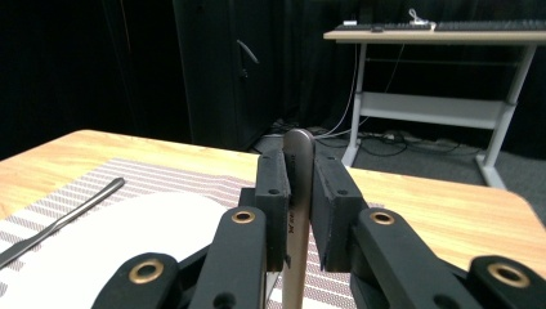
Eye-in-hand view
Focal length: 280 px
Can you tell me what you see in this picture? My black gripper is holding a metal utensil upright above a wooden table set with a striped mat, a white round item and another metal utensil, with a desk and dark curtains in the background.
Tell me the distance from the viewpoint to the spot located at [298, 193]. 0.10 metres
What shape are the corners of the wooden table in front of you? The table's corners are rounded.
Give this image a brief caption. Gripper holding a utensil over a table
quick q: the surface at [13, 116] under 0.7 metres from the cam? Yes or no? no
